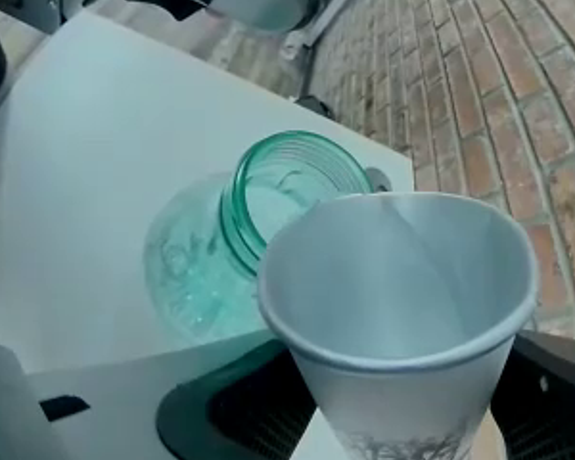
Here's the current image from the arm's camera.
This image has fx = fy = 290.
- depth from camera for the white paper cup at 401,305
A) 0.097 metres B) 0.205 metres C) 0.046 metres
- A) 0.097 metres
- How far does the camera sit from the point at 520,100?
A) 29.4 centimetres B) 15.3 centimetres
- A) 29.4 centimetres
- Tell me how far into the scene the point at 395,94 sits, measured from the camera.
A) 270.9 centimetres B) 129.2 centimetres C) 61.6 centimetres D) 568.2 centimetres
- C) 61.6 centimetres
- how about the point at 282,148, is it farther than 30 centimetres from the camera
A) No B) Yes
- A) No
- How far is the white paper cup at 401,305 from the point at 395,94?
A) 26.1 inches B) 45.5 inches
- A) 26.1 inches
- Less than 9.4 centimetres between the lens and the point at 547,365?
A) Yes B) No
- A) Yes
